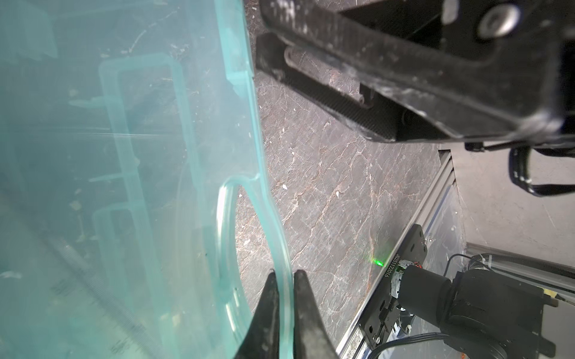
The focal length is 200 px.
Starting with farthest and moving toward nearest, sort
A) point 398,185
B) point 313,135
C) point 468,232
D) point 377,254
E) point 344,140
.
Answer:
point 468,232 → point 398,185 → point 377,254 → point 344,140 → point 313,135

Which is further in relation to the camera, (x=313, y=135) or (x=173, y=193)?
(x=313, y=135)

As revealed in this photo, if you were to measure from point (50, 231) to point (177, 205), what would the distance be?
0.056m

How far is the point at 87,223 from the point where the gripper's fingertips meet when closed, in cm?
11.1

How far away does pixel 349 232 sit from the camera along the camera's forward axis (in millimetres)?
256

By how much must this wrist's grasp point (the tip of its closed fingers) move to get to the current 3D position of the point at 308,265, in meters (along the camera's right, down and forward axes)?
(0.023, 0.044, 0.121)

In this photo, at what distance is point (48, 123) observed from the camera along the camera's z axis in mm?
97

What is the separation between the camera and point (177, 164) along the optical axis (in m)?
0.130

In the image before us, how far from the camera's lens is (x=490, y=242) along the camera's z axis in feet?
1.610

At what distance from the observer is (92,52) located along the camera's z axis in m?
0.105

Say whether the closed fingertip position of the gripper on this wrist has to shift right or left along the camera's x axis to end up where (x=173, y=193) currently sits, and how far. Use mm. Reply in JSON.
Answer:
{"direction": "left", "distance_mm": 74}

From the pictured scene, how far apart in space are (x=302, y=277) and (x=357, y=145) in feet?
0.680

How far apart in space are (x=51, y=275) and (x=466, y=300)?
363mm

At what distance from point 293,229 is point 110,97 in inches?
6.60

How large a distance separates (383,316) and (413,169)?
0.743 feet

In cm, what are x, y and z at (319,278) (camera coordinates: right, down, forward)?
(3.6, 11.2, 22.6)

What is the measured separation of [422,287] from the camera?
276mm

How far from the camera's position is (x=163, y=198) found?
127mm

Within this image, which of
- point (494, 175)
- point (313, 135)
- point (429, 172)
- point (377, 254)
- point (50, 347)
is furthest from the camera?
point (494, 175)

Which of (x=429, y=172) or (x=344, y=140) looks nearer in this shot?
(x=344, y=140)

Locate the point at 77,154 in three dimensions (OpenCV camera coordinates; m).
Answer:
(-0.108, -0.008, 0.104)

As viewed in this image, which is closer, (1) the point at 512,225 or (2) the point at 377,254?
(2) the point at 377,254

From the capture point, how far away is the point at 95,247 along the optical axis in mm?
110

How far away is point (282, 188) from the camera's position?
0.638 ft

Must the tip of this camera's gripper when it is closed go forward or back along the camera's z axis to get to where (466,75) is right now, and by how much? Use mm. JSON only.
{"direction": "back", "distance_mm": 43}

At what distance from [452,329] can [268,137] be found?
293mm

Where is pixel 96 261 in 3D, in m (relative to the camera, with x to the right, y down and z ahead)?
(-0.105, 0.047, 0.111)
